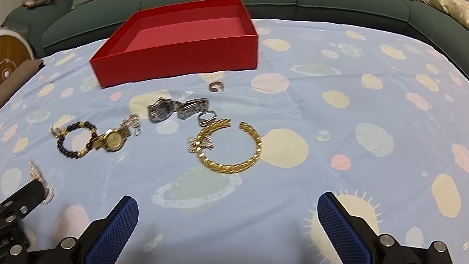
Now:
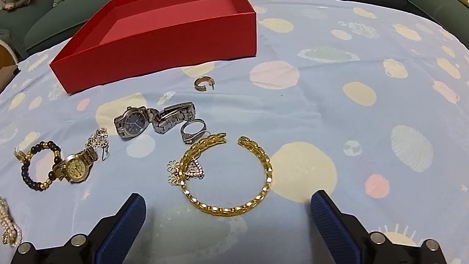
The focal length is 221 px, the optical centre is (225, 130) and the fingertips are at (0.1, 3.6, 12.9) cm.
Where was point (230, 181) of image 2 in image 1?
[232, 151]
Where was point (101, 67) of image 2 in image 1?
[132, 68]
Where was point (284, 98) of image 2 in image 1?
[275, 99]
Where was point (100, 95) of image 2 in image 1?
[131, 90]
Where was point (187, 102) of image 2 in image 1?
[203, 98]
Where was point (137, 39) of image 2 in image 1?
[163, 49]
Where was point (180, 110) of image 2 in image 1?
[198, 103]
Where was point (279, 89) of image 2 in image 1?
[272, 93]
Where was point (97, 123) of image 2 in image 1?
[131, 110]
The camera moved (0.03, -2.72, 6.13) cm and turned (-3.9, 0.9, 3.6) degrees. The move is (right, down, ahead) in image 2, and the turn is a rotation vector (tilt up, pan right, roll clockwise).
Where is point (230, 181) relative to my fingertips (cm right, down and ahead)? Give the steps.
In image 1: (232, 151)
Lens distortion: small
Corrected for the turn = (232, 151) rotated by (3.9, -0.9, -3.6) degrees = (229, 136)
Parallax in y = 136 - 181 = -45 px
Pixels from centre = 136 - 130 = 6 px
Depth = (focal length · move down - pixels from centre · move ahead) / parallax = (221 · (-2.72) - 6 · 6.13) / (-45) = (-601.12 - 36.78) / (-45) = -637.9 / (-45) = 14.2 cm
Right of the camera = (x - centre x) · depth / focal length = (230 - 225) · 14.2 / 221 = 0.3 cm
Down from the camera = (y - centre y) · depth / focal length = (181 - 130) · 14.2 / 221 = 3.3 cm
From the fingertips = (right, down, depth) - fingertips = (0.3, 3.3, 14.2) - (0.1, 3.6, 12.9) = (0.2, -0.3, 1.3) cm
Would closing now pinch that exact spot? maybe
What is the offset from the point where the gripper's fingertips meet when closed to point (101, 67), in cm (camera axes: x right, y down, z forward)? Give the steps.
In image 1: (132, 68)
Lens distortion: too large to triangulate
Depth by eye ≈ 20.7 cm
Right of the camera ≈ -13.6 cm
Down from the camera ≈ -6.9 cm
From the fingertips = (right, down, depth) - fingertips = (-13.6, -6.9, 20.7) - (0.1, 3.6, 12.9) = (-13.7, -10.5, 7.8) cm
Would closing now pinch that exact spot? no
